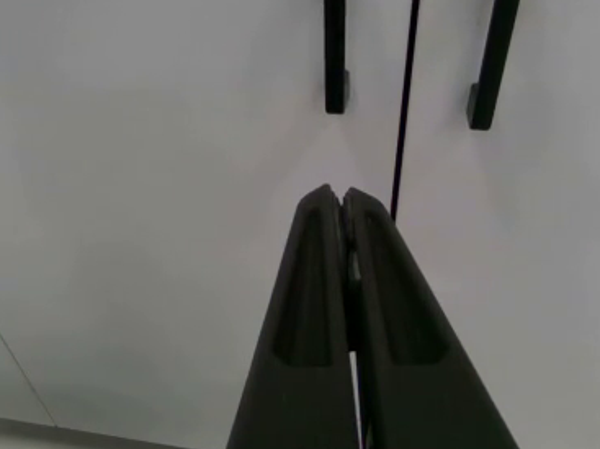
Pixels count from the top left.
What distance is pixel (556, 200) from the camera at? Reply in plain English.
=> From where the picture was taken, pixel (556, 200) is about 308mm away.
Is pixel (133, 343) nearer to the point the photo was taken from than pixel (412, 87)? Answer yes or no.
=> no
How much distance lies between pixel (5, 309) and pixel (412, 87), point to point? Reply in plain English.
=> From pixel (5, 309) to pixel (412, 87) it is 429mm.
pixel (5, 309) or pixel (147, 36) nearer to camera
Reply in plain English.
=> Of pixel (5, 309) and pixel (147, 36), the lower depth value goes to pixel (147, 36).
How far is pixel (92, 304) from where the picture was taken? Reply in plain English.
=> Relative to the camera, pixel (92, 304) sits at a depth of 472mm.
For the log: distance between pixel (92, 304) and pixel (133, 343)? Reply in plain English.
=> The Euclidean distance from pixel (92, 304) to pixel (133, 343) measures 57mm.
